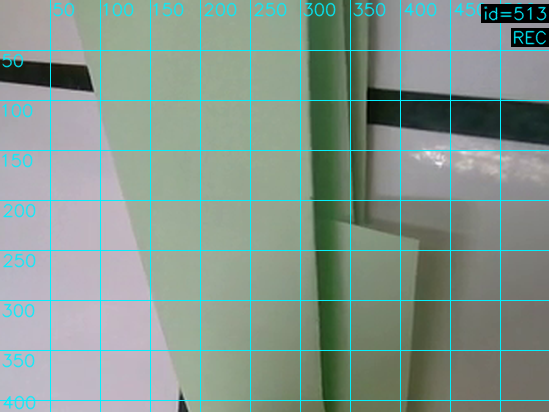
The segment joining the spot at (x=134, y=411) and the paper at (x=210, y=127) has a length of 2.0 inches.
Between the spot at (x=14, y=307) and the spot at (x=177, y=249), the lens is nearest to the spot at (x=177, y=249).
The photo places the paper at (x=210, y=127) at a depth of 3.4 inches.
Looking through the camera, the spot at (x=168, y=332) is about 3.8 inches away.
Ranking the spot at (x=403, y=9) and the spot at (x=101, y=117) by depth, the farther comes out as the spot at (x=101, y=117).
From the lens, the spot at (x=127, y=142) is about 3.8 inches away.
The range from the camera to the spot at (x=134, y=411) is 4.2 inches.
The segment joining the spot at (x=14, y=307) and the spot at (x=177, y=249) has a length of 2.0 inches.
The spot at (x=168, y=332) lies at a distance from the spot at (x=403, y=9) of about 2.2 inches.
